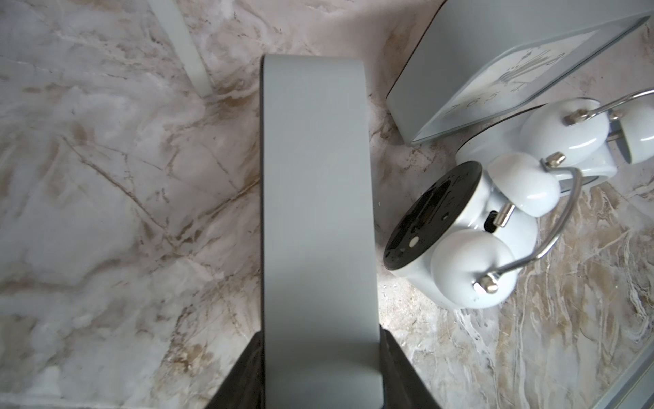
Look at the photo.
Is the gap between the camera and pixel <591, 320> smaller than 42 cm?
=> yes
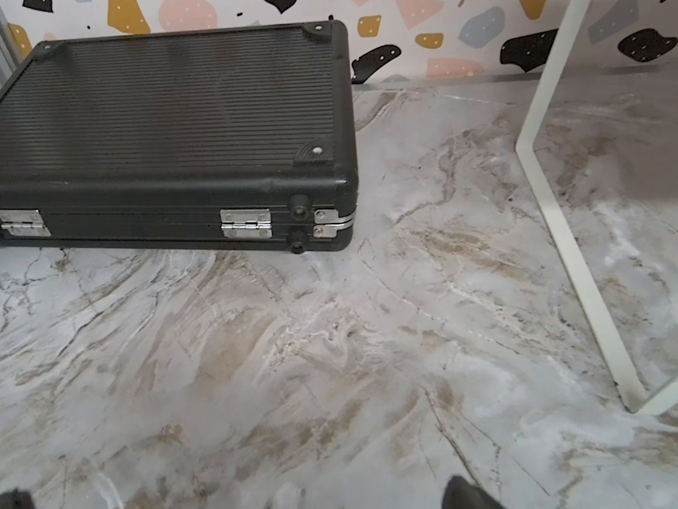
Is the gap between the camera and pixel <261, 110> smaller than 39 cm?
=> yes
